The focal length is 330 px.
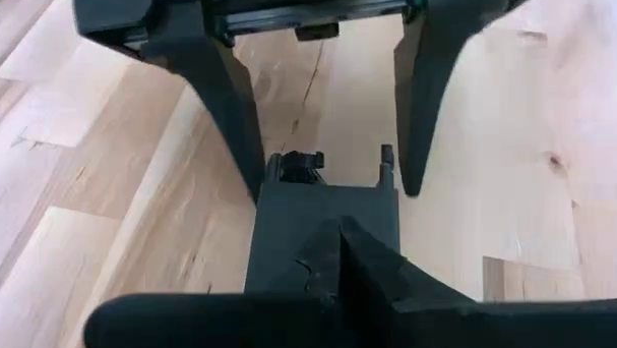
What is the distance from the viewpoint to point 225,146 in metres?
0.17

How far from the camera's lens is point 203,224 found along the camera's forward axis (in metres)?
0.15

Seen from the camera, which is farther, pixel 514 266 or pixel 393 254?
pixel 514 266

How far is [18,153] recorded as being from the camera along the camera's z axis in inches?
6.54

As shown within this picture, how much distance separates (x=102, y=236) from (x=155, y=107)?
71mm

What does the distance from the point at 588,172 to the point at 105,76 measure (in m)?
0.26

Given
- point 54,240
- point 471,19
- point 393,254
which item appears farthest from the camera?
point 54,240

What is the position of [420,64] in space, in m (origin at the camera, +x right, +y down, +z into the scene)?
(0.043, -0.042, 0.125)

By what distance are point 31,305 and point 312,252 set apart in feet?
0.46

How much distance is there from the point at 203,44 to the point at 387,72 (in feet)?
0.36

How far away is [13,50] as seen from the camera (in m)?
0.19

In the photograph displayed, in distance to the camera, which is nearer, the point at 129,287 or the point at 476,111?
the point at 129,287

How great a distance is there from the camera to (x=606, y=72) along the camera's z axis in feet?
0.61

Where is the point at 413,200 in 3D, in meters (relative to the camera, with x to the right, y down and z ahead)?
(0.052, 0.013, 0.162)

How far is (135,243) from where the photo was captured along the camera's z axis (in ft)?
0.49

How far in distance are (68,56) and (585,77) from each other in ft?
0.98

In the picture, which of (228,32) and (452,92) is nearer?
(228,32)

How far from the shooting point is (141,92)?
0.594 feet

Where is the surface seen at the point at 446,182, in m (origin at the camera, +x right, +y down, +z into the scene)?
(0.069, 0.004, 0.165)

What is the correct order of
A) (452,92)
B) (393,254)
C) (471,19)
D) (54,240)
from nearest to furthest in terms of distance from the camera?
(393,254), (471,19), (54,240), (452,92)

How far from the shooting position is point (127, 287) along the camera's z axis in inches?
5.62

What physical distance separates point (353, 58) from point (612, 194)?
5.88 inches

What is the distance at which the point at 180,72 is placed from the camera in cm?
12.9
